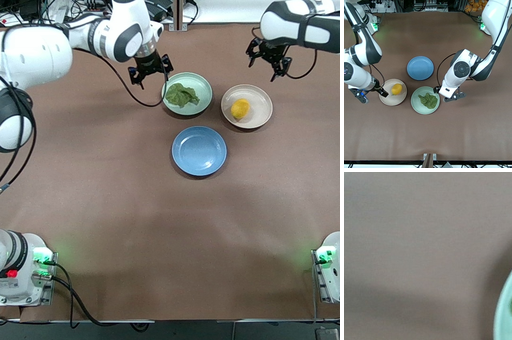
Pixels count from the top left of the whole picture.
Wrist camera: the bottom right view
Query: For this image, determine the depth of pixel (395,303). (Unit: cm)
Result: 27.1 cm
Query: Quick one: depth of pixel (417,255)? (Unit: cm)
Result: 26.5 cm
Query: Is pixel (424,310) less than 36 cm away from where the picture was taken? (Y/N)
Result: Y
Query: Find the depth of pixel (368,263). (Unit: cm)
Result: 26.9 cm
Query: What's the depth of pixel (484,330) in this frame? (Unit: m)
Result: 0.268 m
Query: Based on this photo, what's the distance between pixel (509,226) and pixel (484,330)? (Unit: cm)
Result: 9.3 cm
